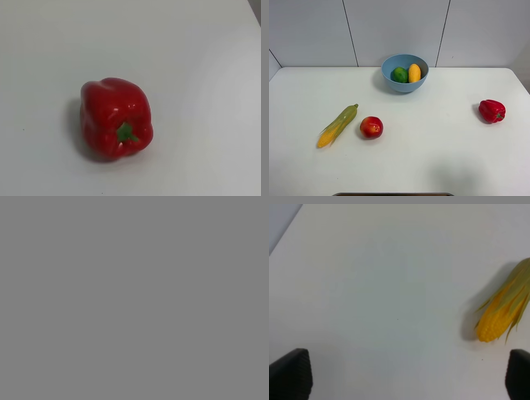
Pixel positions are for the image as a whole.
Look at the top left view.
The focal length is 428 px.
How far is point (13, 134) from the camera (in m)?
0.480
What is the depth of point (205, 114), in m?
0.502
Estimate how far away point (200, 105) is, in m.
0.512
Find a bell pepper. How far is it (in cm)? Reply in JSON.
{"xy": [115, 117], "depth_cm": 41.8}
